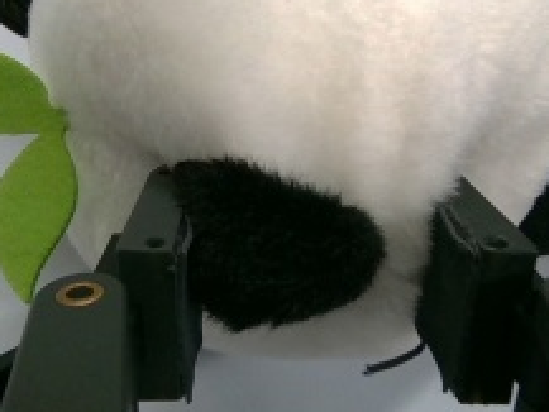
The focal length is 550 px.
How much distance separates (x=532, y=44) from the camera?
0.090 m

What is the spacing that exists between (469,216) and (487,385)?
25 mm

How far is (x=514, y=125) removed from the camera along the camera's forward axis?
0.094 m

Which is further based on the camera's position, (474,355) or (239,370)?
(239,370)

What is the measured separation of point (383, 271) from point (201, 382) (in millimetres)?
78

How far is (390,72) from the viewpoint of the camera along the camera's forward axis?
8.2 cm

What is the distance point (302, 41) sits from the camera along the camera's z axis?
82 millimetres

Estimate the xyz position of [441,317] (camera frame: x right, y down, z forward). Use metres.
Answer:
(0.026, 0.017, 0.087)

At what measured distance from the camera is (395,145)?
0.084m

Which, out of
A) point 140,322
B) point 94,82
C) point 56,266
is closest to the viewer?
point 140,322

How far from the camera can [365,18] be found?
8.2cm

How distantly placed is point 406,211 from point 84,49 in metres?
0.064

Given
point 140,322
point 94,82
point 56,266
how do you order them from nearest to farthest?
1. point 140,322
2. point 94,82
3. point 56,266

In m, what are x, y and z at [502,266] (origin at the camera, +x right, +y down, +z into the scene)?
(0.030, 0.008, 0.075)

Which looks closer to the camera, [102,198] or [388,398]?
[102,198]

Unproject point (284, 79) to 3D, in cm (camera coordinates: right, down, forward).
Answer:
(0.1, -1.9, 8.3)

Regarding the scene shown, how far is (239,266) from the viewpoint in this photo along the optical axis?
0.085 metres

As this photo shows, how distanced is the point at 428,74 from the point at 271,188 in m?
0.030

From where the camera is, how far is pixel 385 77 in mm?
82

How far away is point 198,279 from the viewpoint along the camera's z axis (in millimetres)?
86

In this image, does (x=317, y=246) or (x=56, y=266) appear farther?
(x=56, y=266)

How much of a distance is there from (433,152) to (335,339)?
1.48 inches

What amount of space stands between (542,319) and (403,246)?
0.98 inches
